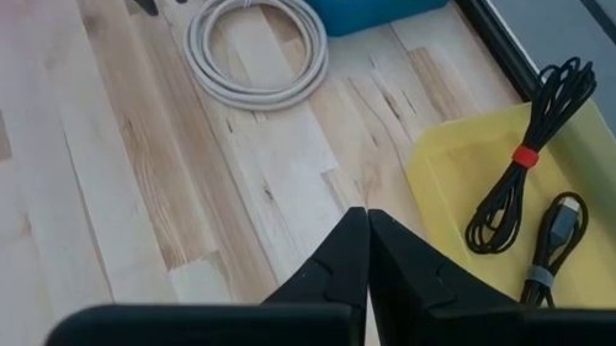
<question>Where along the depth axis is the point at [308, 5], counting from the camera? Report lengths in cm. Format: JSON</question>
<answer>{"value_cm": 42.1}</answer>
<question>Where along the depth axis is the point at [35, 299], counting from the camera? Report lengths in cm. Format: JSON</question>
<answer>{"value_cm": 32.7}</answer>
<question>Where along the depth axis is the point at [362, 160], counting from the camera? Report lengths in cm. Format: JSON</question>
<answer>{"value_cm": 39.2}</answer>
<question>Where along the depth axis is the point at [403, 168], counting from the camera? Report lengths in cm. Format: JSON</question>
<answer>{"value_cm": 39.4}</answer>
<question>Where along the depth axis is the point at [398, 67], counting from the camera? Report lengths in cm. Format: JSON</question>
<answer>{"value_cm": 43.2}</answer>
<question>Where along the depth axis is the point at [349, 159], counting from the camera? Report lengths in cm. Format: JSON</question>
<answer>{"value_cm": 39.1}</answer>
